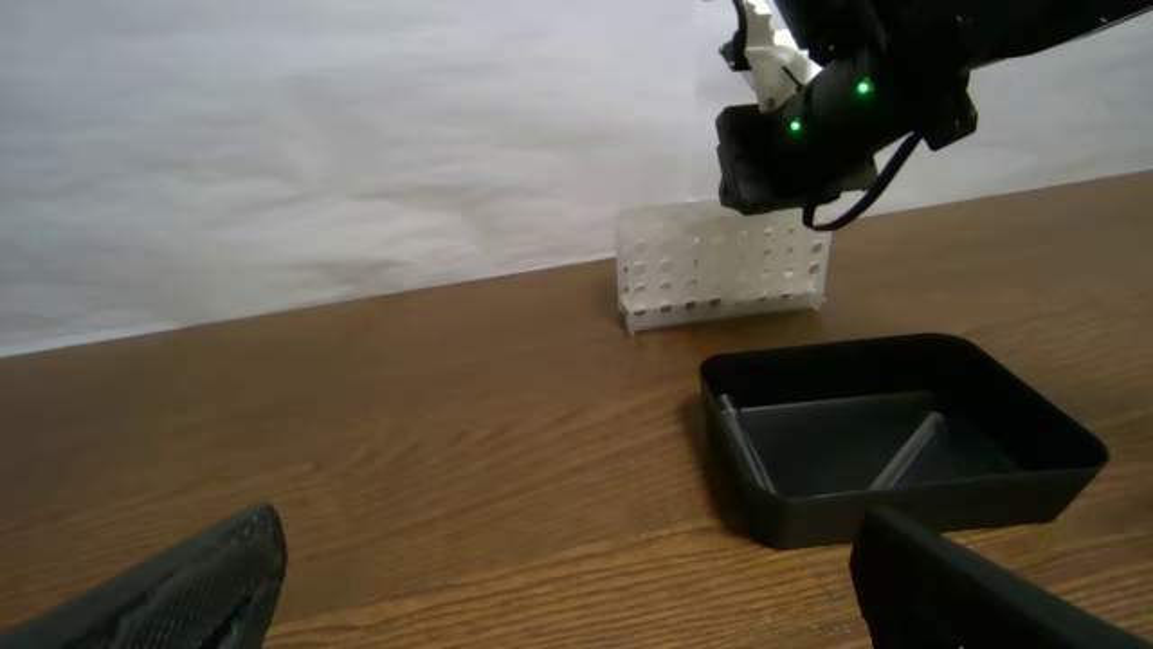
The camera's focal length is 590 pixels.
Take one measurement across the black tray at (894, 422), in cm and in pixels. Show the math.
Real size ≈ 19.1 cm
Edge pixels: (722, 455), (1071, 418)
Size in pixels = √((1071 − 722)² + (455 − 418)²) = 351 px
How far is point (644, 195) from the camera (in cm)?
64.0
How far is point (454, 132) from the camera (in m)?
0.563
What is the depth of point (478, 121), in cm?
56.3
